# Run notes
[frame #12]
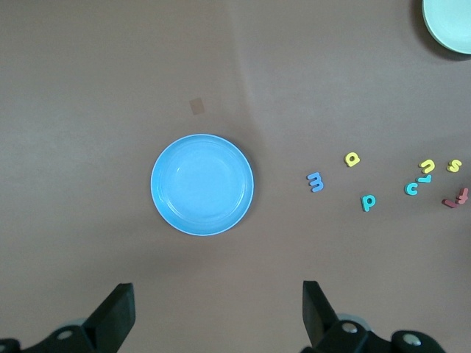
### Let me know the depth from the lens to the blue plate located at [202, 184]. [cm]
56.8

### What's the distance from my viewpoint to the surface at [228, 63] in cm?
54.8

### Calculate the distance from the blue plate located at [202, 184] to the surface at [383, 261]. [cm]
40.8

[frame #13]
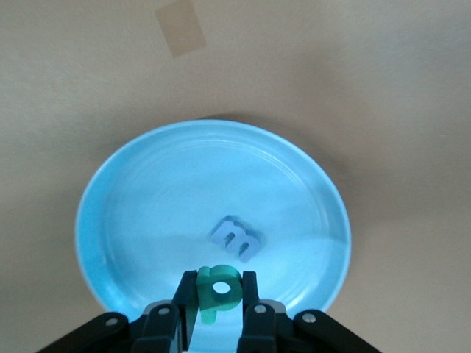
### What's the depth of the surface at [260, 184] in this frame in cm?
20.8

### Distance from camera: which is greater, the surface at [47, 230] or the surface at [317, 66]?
surface at [47, 230]

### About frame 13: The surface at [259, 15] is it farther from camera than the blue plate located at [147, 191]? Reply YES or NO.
NO

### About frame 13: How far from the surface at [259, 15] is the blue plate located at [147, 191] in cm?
14.1

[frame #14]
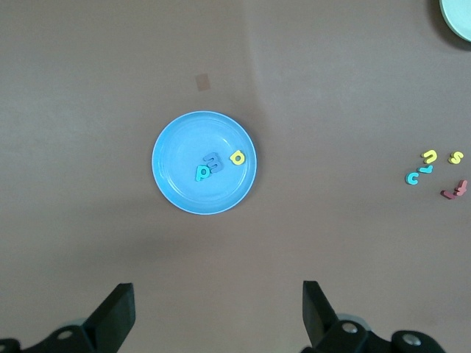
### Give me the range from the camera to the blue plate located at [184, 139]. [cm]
55.2

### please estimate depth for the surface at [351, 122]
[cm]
55.9

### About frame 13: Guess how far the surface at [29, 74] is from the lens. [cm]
19.0

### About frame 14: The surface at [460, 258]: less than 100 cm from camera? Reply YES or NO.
YES

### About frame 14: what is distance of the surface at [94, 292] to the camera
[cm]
60.4

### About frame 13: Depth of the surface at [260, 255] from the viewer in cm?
22.9

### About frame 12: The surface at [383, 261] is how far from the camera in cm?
59.1

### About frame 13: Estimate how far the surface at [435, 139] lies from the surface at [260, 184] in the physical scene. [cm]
12.9

